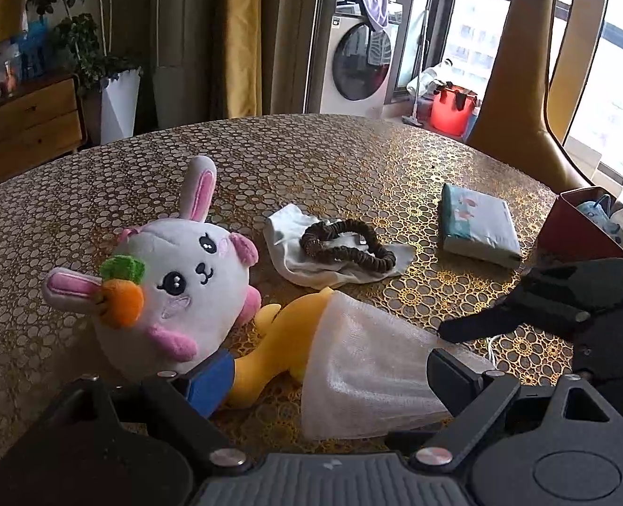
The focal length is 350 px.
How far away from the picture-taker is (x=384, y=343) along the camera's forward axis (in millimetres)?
178

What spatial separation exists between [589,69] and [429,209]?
84.9 cm

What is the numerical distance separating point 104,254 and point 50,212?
13.1cm

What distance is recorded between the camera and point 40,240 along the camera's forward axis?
285 millimetres

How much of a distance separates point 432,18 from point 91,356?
2775 millimetres

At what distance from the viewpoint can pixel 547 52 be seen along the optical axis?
58.9 cm

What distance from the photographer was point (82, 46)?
1068 mm

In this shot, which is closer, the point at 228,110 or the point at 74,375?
the point at 74,375

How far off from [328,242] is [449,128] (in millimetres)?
2273

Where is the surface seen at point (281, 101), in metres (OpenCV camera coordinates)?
(-0.145, -0.699, 1.525)

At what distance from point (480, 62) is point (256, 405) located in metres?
2.780

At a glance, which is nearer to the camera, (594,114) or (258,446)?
(258,446)

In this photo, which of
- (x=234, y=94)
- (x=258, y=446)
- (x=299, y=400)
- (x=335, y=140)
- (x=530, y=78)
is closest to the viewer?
(x=258, y=446)

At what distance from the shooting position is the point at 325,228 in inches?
11.55

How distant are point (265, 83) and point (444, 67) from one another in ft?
5.180

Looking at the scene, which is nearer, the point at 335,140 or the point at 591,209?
the point at 591,209

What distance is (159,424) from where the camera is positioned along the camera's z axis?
0.074 metres

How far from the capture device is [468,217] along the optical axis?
0.335 meters

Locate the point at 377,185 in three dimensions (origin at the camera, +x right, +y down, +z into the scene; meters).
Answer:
(0.079, -0.082, 0.414)

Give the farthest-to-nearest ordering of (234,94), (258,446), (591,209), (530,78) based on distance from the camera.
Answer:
(234,94) → (530,78) → (591,209) → (258,446)

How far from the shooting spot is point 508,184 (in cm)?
47.5

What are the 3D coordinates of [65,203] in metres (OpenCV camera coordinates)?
(-0.290, -0.061, 0.336)

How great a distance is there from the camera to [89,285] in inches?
5.57
